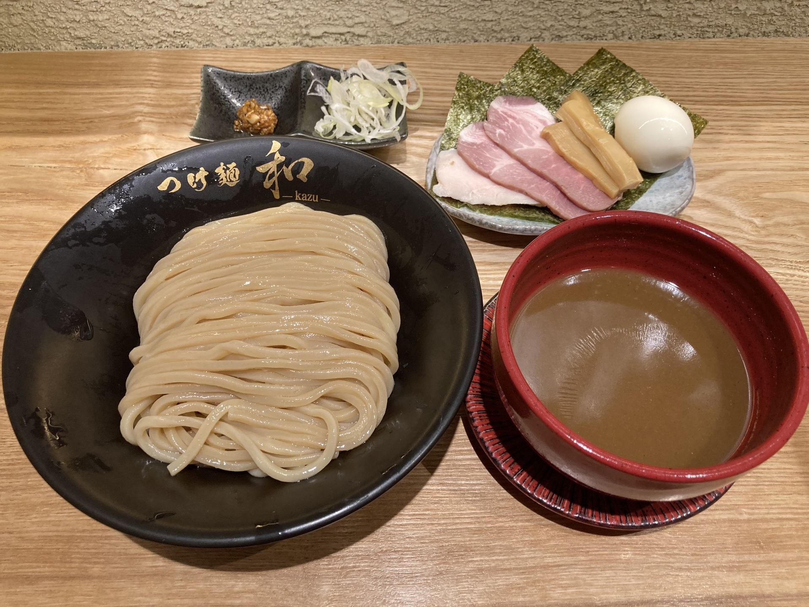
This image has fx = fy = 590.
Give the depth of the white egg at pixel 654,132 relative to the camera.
It's 371 millimetres away.
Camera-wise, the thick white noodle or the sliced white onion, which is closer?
The thick white noodle is in front.
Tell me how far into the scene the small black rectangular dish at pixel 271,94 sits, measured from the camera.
The depth is 442 millimetres.
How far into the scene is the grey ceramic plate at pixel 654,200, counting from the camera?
371 millimetres.
